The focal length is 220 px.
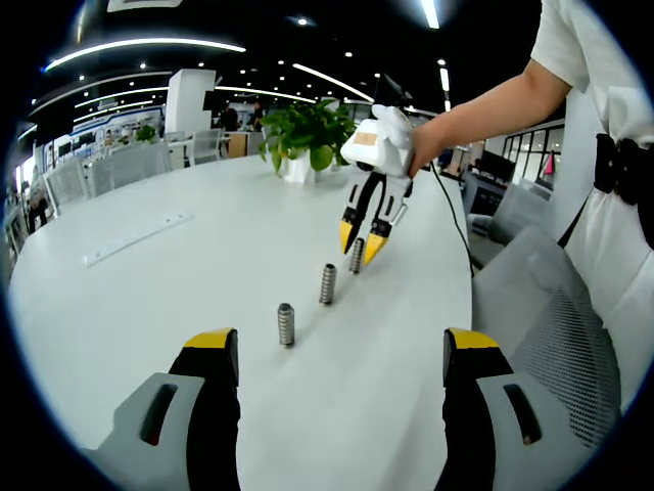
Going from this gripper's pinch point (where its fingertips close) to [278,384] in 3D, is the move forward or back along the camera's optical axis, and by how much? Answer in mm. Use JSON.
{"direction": "forward", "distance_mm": 48}

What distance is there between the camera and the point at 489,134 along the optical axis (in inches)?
8.98

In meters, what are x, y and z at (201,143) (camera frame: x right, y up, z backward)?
(-1.871, 1.335, -2.378)

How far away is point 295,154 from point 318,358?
626 mm

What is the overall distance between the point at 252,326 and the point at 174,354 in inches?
3.96

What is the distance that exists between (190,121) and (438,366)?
20.267 ft

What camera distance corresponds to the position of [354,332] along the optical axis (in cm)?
23.1

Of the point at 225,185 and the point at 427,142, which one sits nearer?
the point at 427,142

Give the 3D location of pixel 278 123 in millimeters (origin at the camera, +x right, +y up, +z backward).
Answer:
(-203, 410, -667)

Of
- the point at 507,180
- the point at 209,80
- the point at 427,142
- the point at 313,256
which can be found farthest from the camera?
the point at 209,80

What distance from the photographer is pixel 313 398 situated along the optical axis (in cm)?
15.6

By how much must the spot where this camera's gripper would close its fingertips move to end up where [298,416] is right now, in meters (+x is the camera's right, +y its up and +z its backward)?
(-0.035, -0.093, -0.022)

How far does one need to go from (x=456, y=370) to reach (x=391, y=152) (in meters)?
0.211

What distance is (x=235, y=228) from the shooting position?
398mm

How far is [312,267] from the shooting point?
1.080 feet

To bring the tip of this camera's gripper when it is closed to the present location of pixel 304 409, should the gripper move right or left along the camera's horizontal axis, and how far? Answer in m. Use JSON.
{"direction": "left", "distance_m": 0.032}

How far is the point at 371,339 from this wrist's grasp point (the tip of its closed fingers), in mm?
128

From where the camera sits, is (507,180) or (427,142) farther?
(507,180)

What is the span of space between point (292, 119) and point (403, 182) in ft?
1.701

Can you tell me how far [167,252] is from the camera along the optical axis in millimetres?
295

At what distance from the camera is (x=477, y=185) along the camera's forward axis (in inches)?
85.69

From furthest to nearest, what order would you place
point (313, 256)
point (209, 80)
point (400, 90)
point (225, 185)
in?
point (209, 80), point (400, 90), point (225, 185), point (313, 256)

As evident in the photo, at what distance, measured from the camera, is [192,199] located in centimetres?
50.1

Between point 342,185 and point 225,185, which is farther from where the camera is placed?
point 342,185

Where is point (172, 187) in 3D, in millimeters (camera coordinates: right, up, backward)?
(-573, 181, -581)

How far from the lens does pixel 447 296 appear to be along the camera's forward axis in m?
0.304

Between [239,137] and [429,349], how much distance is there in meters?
4.739
